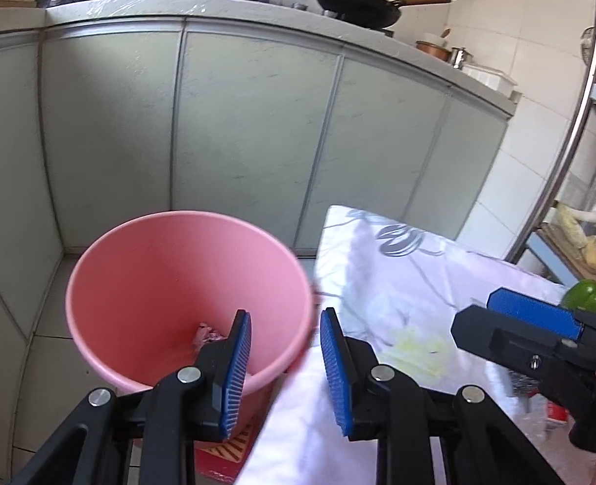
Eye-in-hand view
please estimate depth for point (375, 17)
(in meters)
0.771 m
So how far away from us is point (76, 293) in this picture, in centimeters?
20.5 cm
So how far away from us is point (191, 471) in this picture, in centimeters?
4.9 cm
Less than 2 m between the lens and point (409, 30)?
Yes
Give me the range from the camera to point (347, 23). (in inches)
23.5 in
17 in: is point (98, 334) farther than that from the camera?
No
